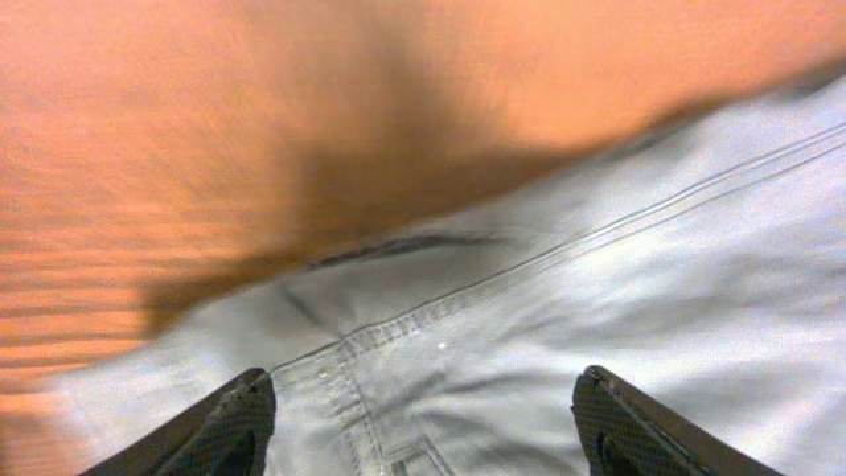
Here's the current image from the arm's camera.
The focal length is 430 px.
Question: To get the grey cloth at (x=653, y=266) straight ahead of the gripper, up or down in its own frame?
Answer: down

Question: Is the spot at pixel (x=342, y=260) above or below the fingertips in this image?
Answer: above

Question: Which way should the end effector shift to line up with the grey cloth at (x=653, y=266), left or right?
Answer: right

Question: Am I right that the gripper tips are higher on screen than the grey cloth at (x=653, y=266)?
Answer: no

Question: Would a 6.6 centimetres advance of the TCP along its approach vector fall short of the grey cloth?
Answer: yes

